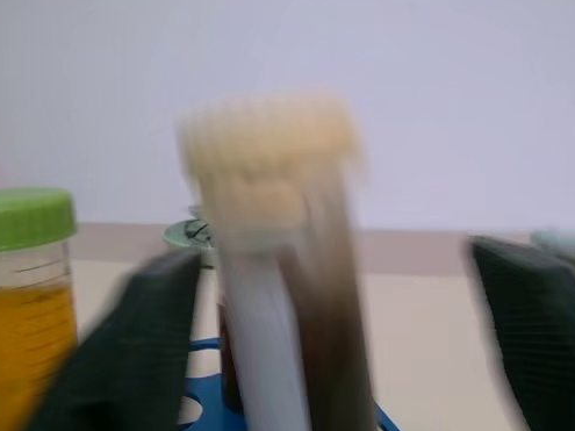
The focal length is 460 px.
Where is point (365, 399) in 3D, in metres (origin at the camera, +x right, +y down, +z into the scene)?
(0.016, 0.038, 0.094)

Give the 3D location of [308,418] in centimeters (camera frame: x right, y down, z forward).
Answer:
(0.4, 4.0, 8.9)

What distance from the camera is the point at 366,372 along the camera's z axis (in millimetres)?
96

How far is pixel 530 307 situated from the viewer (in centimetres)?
7.4

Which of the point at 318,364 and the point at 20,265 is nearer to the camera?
the point at 318,364

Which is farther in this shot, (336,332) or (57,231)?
(57,231)

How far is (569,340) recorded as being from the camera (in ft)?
0.213

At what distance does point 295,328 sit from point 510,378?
0.039 metres

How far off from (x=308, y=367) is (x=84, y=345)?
0.135ft

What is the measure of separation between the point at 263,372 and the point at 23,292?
0.232ft

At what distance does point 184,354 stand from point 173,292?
0.012m

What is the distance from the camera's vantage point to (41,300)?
0.121 meters

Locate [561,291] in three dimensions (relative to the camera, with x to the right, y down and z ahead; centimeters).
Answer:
(4.3, 1.2, 7.0)

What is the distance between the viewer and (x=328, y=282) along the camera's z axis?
0.086 m

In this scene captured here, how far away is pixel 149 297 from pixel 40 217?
60mm

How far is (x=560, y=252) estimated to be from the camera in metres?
0.464

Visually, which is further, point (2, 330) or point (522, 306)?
point (2, 330)

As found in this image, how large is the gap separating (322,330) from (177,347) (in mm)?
27

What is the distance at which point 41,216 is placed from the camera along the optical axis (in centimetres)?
11.6

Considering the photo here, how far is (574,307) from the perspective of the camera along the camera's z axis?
67mm

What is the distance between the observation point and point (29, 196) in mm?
118
